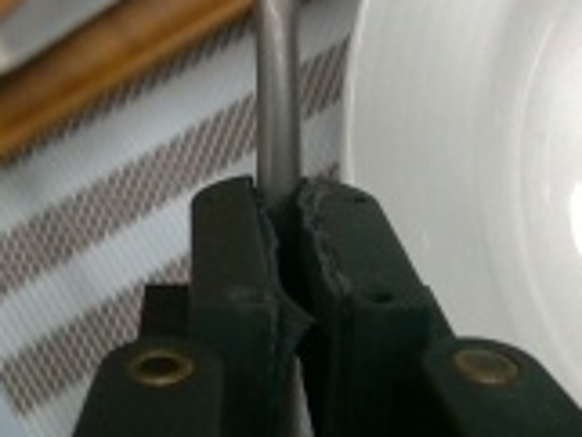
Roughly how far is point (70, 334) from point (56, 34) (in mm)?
61

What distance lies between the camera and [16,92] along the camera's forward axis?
0.510ft

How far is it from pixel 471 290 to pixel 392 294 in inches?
2.94

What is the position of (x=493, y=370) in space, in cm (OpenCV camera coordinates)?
(1.7, 1.3, 6.8)

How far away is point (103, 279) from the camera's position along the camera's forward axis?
0.520 ft

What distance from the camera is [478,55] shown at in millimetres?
150

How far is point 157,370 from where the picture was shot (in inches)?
2.61

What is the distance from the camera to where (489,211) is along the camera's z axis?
0.500 feet

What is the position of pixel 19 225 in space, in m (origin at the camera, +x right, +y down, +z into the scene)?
(-0.056, 0.002, 0.156)

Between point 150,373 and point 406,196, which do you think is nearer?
point 150,373

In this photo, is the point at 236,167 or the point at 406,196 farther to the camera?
the point at 236,167

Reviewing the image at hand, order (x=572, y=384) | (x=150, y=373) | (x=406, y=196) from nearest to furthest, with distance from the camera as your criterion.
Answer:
(x=150, y=373)
(x=406, y=196)
(x=572, y=384)

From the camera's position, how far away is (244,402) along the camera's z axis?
73mm

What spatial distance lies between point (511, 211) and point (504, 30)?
0.036 metres

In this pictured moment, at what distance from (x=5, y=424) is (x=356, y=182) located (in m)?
0.084

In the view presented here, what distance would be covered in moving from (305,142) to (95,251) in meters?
0.051

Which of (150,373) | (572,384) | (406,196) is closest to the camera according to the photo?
(150,373)

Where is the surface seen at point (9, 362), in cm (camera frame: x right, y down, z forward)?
(-5.6, 2.9, 15.2)

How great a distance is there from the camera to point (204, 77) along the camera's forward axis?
0.168 m

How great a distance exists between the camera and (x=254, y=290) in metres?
0.074

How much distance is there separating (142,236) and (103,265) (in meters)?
0.010

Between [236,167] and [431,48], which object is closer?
[431,48]

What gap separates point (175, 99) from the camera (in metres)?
0.166
